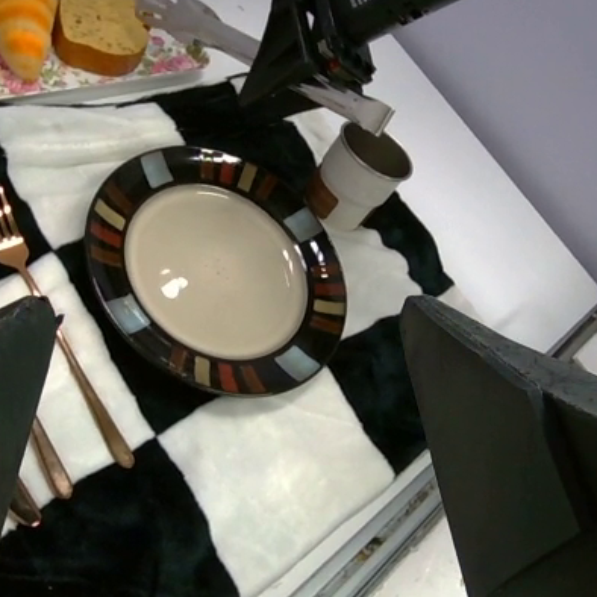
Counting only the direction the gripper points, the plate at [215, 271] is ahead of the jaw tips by 19.8 centimetres.
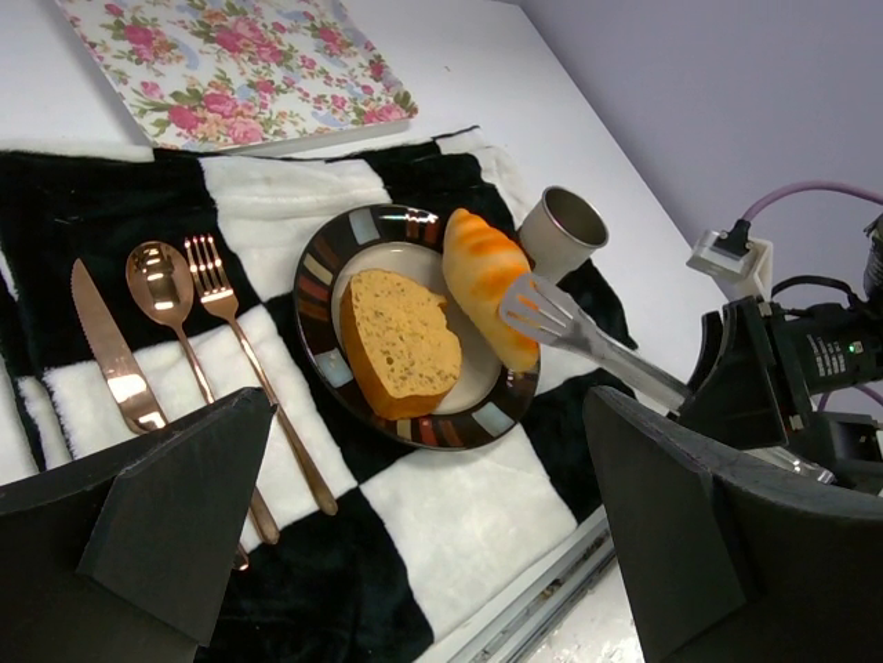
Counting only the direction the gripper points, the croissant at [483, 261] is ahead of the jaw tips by 23.4 centimetres.
